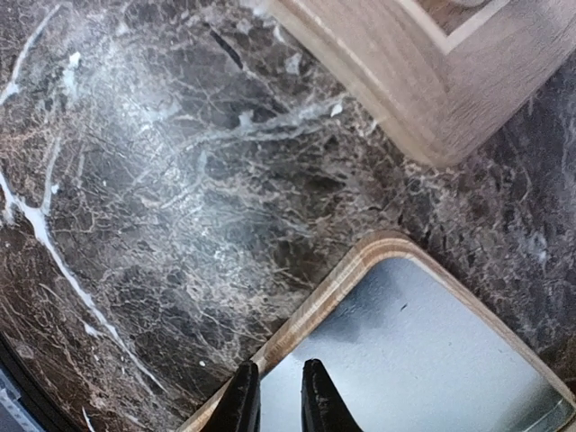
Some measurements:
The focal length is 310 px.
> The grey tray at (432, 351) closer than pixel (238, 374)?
no
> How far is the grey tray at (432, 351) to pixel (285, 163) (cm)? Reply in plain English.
As the crow flies, the grey tray at (432, 351) to pixel (285, 163) is 9.1 centimetres.
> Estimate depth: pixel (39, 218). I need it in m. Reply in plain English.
Pixel (39, 218) has a depth from the camera of 0.113 metres.
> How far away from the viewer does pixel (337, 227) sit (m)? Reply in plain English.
The camera sees pixel (337, 227) at a depth of 0.097 metres.
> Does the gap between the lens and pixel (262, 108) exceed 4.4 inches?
no
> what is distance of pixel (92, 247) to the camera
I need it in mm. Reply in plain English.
In camera coordinates, pixel (92, 247) has a depth of 112 millimetres.
